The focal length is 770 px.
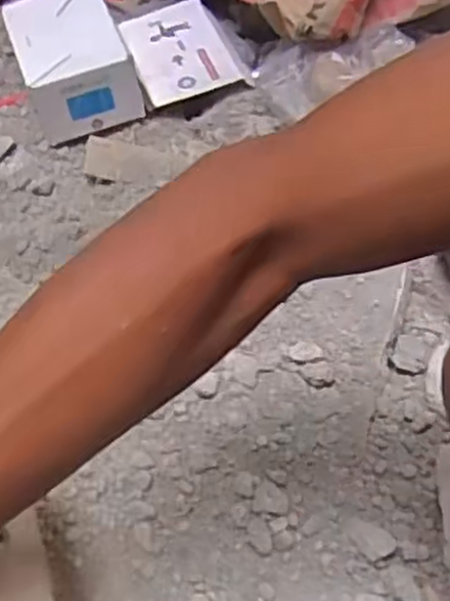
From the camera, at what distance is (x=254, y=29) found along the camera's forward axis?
852 millimetres

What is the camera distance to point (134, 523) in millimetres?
530

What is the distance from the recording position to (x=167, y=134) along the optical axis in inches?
30.16

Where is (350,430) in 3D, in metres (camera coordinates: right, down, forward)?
(0.093, 0.096, 0.569)

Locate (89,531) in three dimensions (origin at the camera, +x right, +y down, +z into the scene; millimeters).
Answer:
(-90, 154, 525)

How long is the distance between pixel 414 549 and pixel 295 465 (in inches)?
3.86

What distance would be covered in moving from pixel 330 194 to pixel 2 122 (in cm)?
59.5

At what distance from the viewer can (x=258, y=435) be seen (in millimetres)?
557

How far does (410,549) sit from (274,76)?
1.452 ft

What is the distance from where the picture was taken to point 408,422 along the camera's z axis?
589 mm

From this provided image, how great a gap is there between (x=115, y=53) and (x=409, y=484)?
1.537 feet

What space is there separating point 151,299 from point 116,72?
0.489 metres

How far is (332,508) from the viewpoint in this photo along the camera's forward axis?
54.0 cm

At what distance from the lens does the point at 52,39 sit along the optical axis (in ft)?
2.393

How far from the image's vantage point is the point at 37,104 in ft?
2.454

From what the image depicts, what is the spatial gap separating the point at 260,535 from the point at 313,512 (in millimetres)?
40

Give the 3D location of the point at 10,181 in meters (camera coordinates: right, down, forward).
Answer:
(-0.204, -0.114, 0.746)

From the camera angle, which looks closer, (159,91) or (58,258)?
(58,258)

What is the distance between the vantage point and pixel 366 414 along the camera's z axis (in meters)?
0.581
